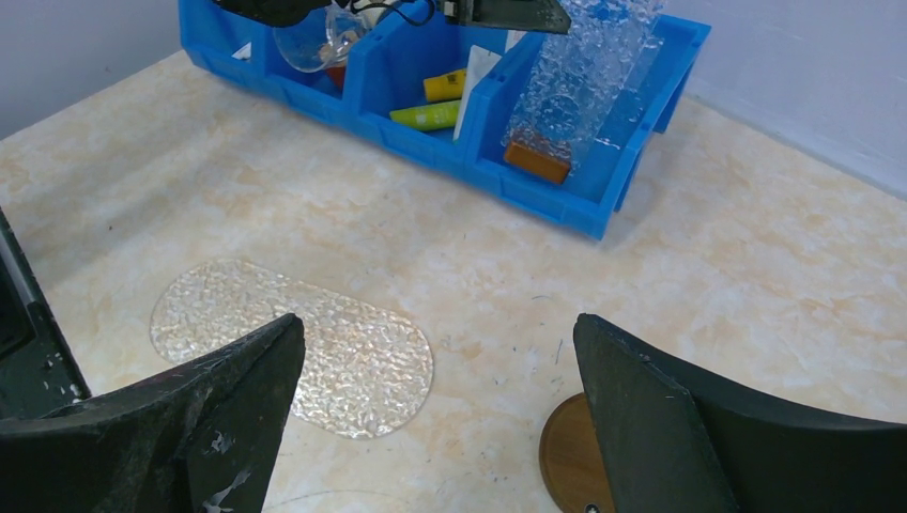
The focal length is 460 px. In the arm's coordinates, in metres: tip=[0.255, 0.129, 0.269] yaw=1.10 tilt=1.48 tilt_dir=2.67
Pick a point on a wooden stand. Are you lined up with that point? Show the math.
Wooden stand: at (571, 464)
Where the gripper would land, going straight down: (463, 475)
Error right in the image ~ 0.079 m
Error up in the image ~ 0.001 m
Image right, in the arm's axes = (cos(yaw), sin(yaw)) = (cos(1.10), sin(1.10)) = (0.454, 0.891)
Image up, in the arm's axes = (-sin(yaw), cos(yaw)) = (-0.891, 0.454)
Move = error right * image right + error up * image up = 0.079 * (0.454, 0.891) + 0.001 * (-0.891, 0.454) = (0.035, 0.071) m
Goal = tip + move = (0.255, 0.129) + (0.035, 0.071) = (0.290, 0.200) m
Length of the move = sqrt(0.035**2 + 0.071**2) = 0.079 m
Lined up (within 0.02 m)? 0.079 >= 0.02, so no
